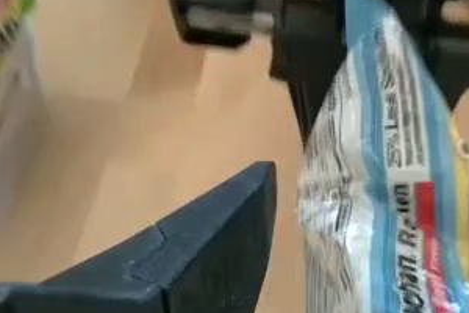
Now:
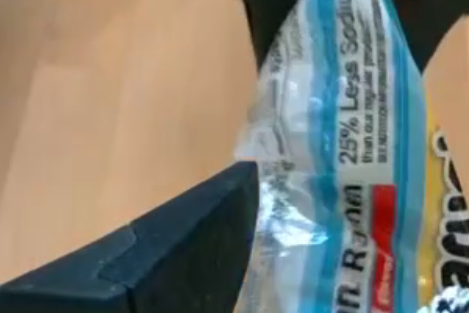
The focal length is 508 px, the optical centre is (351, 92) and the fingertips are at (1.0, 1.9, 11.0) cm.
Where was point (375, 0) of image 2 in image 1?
[405, 49]
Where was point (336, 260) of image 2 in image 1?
[394, 241]
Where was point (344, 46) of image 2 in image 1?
[384, 82]
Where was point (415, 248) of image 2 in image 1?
[454, 232]
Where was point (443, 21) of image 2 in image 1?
[457, 86]
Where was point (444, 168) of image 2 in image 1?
out of view
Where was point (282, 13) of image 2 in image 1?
[333, 69]
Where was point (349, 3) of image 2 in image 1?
[385, 51]
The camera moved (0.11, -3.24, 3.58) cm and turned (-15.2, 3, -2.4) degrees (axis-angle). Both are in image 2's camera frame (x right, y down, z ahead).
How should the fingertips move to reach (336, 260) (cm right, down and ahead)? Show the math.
In image 1: (394, 241)
Lens distortion: small
Without the rotation = (394, 241) rotated by (15.2, -3, 2.4) degrees = (363, 103)
Disparity in y = 103 - 260 = -157 px
Pixels from centre = 103 - 92 = 11 px
Depth = (focal length * move down - pixels from centre * move ahead) / disparity = (508 * (-3.24) - 11 * 3.58) / (-157) = (-1645.92 - 39.38) / (-157) = -1685.3 / (-157) = 10.7 cm
Right of the camera = (x - centre x) * depth / focal length = (336 - 351) * 10.7 / 508 = -0.3 cm
Down from the camera = (y - centre y) * depth / focal length = (260 - 92) * 10.7 / 508 = 3.5 cm
Offset = (right, down, depth) - fingertips = (-0.3, 3.5, 10.7) - (1.0, 1.9, 11.0) = (-1.3, 1.6, -0.3) cm
Would closing now pinch that exact spot? maybe
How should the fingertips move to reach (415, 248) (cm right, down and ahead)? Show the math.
In image 1: (454, 232)
Lens distortion: small
Without the rotation = (454, 232) rotated by (15.2, -3, 2.4) degrees = (420, 97)
Disparity in y = 97 - 248 = -151 px
Pixels from centre = 97 - 92 = 5 px
Depth = (focal length * move down - pixels from centre * move ahead) / disparity = (508 * (-3.24) - 5 * 3.58) / (-151) = (-1645.92 - 17.9) / (-151) = -1663.82 / (-151) = 11.0 cm
Right of the camera = (x - centre x) * depth / focal length = (415 - 351) * 11.0 / 508 = 1.4 cm
Down from the camera = (y - centre y) * depth / focal length = (248 - 92) * 11.0 / 508 = 3.4 cm
Offset = (right, down, depth) - fingertips = (1.4, 3.4, 11.0) - (1.0, 1.9, 11.0) = (0.4, 1.5, 0.0) cm
Would closing now pinch that exact spot? maybe
